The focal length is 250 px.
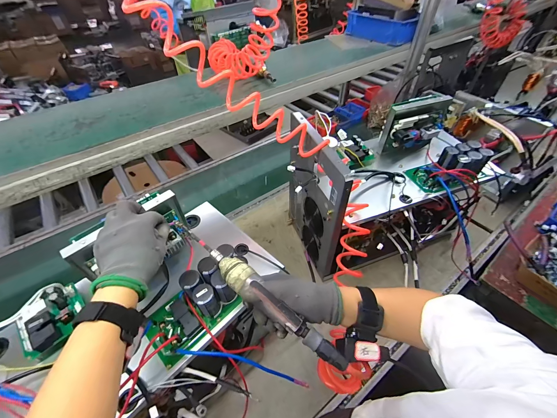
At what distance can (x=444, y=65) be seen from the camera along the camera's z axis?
103.5 cm

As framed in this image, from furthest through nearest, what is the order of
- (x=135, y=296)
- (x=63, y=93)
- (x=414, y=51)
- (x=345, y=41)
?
(x=63, y=93), (x=345, y=41), (x=414, y=51), (x=135, y=296)

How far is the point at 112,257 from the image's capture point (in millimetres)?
329

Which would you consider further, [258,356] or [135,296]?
[258,356]

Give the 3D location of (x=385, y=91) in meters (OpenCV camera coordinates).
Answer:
(0.529, -0.580, 1.248)

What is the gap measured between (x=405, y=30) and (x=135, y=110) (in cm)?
101.1

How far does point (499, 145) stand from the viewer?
2.920 ft

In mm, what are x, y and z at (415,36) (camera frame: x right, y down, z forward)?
(543, -685, 1000)

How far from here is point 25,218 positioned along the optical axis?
1347mm

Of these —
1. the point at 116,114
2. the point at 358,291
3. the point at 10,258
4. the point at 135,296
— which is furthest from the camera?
the point at 10,258

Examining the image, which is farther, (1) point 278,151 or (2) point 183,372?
(1) point 278,151

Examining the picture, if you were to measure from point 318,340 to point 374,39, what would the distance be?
3.852 ft

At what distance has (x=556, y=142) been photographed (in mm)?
899

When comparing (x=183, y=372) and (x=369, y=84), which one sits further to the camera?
(x=369, y=84)

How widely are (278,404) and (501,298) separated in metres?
0.646

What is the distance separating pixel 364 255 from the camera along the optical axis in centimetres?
55.8

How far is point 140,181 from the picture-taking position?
1.386 metres

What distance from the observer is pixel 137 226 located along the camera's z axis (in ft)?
1.172

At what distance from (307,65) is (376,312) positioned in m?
1.005

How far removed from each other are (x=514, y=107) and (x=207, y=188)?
1.144 meters

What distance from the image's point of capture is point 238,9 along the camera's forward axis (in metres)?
1.026

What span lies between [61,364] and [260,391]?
458 millimetres

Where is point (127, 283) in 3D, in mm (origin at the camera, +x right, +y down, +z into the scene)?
(-184, 91, 307)
